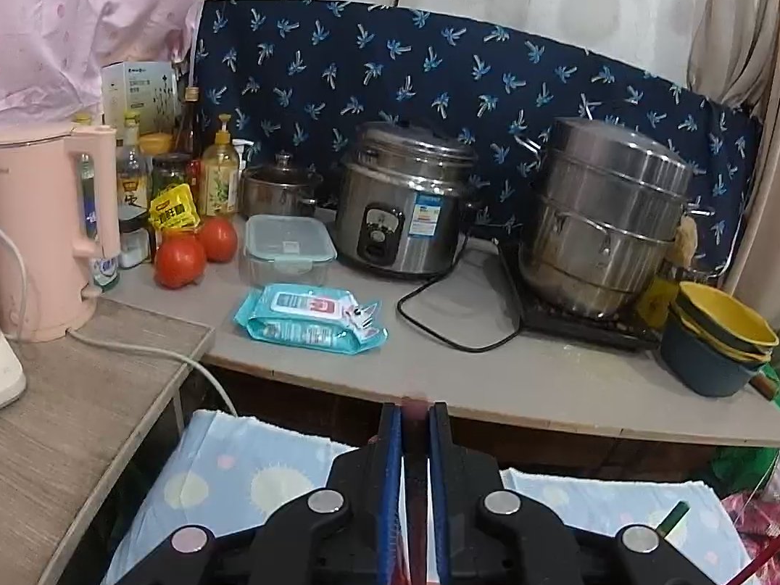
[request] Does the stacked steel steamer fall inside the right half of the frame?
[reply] Yes.
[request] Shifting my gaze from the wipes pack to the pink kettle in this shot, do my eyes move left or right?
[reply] Left.
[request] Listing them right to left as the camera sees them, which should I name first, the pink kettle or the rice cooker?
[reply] The rice cooker.
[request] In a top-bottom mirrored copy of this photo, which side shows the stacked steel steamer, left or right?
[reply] Right.
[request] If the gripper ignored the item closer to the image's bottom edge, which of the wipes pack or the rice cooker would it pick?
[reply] The rice cooker.
